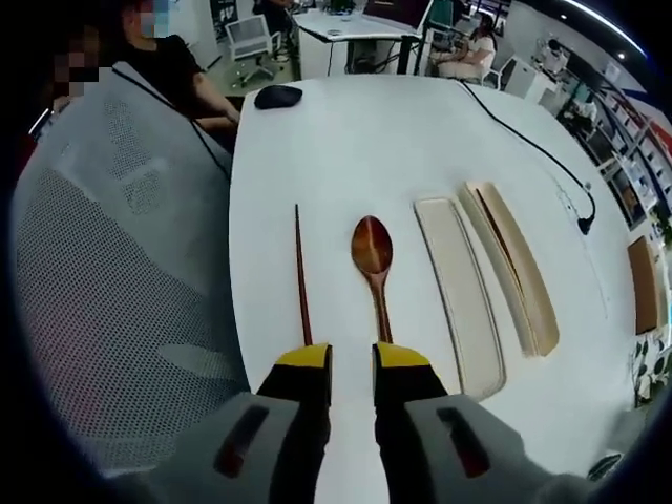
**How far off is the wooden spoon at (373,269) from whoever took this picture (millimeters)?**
About 205 millimeters from the camera.

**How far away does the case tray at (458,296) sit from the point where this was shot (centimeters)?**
Close to 20.2 centimeters.

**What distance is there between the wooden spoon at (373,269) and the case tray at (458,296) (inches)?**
It's about 3.7 inches.

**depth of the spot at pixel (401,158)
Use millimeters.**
About 289 millimeters from the camera.

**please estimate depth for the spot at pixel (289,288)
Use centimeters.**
It's 20.5 centimeters away.

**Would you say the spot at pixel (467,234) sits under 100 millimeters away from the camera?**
no

